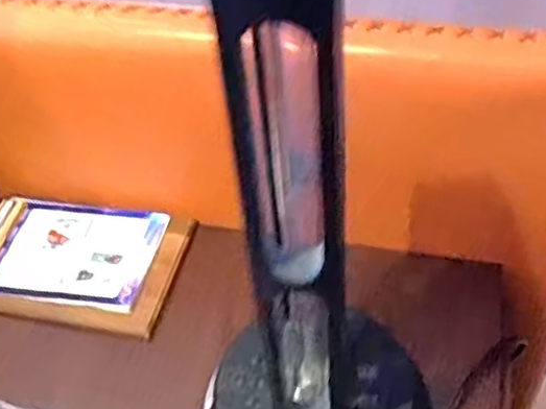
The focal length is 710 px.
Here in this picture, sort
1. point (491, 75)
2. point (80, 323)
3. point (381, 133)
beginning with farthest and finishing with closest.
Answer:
point (80, 323)
point (381, 133)
point (491, 75)

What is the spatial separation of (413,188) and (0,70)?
341mm

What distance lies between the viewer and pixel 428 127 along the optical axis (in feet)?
1.647

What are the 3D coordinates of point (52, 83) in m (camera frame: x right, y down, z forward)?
(-0.177, -0.097, 0.568)

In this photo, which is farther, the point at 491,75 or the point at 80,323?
the point at 80,323

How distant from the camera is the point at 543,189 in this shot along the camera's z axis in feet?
1.723

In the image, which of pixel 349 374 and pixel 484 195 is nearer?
pixel 349 374

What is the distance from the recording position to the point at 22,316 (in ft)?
1.933

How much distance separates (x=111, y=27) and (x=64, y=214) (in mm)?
198

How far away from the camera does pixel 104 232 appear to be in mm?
633

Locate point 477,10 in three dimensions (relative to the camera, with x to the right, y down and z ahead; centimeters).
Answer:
(55.7, -52.6, 188.6)

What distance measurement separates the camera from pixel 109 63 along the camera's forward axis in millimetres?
545

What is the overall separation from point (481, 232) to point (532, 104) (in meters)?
0.133

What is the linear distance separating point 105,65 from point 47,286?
0.191 m

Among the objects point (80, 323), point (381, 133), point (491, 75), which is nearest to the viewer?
point (491, 75)

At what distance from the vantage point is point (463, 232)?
0.573m

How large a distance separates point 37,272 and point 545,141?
1.369 feet

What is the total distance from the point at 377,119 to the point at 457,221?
119mm

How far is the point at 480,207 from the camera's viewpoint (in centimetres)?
55.0

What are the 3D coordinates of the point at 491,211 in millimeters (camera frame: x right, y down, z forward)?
(169, 5, 551)

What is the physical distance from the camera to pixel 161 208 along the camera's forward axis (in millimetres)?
637

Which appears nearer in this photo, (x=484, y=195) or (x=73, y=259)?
(x=484, y=195)

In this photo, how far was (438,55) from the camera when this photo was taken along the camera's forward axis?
1.545 ft
